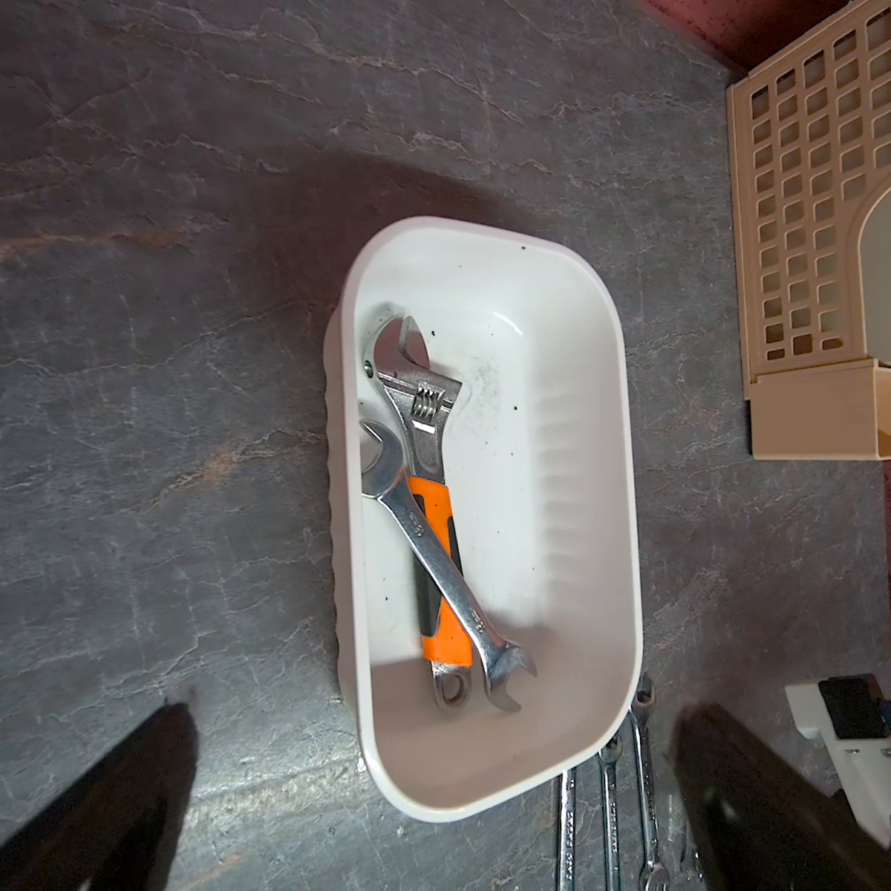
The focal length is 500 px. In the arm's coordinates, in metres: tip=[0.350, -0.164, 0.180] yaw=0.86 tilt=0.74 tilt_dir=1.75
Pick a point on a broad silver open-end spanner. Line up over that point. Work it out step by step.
Broad silver open-end spanner: pixel (384, 477)
Spot straight below the gripper: (260, 582)
Error right in the picture ~ 0.055 m
Error up in the picture ~ 0.048 m
Picture right, in the arm's axes = (cos(yaw), sin(yaw)) = (cos(0.86), sin(0.86)) = (0.652, 0.758)
Picture up, in the arm's axes = (-sin(yaw), cos(yaw)) = (-0.758, 0.652)
Move = error right * picture right + error up * picture up = 0.055 * (0.652, 0.758) + 0.048 * (-0.758, 0.652) = (-0.001, 0.073) m
Goal = tip + move = (0.350, -0.164) + (-0.001, 0.073) = (0.349, -0.091) m
Distance to move = sqrt((-0.001)**2 + 0.073**2) = 0.073 m
Already lined up (within 0.02 m)? 0.073 >= 0.02, so no
